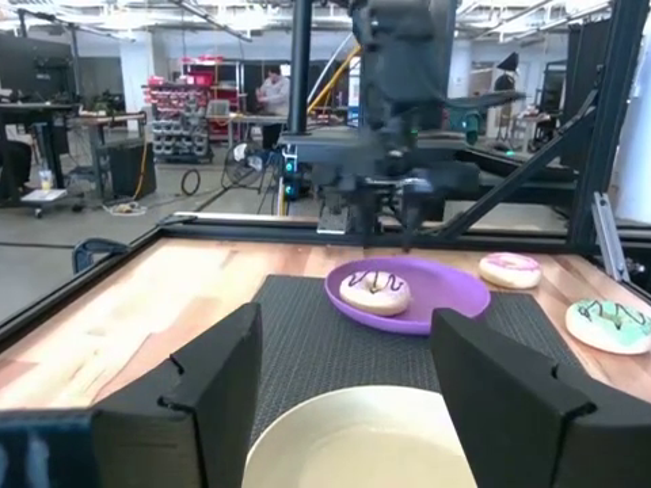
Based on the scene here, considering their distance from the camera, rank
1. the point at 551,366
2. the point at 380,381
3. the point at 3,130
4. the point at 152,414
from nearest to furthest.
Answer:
the point at 152,414 → the point at 551,366 → the point at 380,381 → the point at 3,130

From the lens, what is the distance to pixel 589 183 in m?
0.72

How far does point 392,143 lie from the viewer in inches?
16.29

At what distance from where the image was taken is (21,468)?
3.5 cm

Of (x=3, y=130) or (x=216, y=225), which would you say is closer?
(x=216, y=225)

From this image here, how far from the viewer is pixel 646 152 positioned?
77.9cm

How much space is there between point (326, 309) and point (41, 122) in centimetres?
407.4

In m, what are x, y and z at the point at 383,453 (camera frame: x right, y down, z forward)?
(0.038, 0.139, 0.290)

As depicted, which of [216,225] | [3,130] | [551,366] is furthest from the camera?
[3,130]

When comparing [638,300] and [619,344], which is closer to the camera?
[619,344]

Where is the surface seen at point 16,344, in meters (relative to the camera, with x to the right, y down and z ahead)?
(-0.315, 0.103, 0.433)

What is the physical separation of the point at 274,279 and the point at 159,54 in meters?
4.60

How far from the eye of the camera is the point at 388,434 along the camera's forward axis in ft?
1.01

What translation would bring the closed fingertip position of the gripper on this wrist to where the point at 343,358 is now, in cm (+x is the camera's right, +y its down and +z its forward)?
(1.0, 8.7, 30.2)

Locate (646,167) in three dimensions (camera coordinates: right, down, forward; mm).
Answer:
(565, -135, 785)

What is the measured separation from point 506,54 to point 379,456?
4.16 meters

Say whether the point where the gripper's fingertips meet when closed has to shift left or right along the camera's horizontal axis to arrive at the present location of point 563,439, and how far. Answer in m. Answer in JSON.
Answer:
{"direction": "right", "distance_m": 0.027}

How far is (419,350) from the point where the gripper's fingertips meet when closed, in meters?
0.34

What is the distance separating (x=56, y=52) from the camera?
3.58 metres

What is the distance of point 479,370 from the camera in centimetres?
8.4

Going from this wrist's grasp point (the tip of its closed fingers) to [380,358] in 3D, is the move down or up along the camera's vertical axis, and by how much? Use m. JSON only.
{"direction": "down", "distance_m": 0.087}

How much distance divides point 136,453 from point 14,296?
2747mm

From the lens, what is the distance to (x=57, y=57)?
11.795ft

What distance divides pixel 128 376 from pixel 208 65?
463.3cm

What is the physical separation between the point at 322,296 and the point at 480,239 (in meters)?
0.37

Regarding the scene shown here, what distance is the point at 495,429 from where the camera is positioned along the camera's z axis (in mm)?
79

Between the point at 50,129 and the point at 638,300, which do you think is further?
the point at 50,129
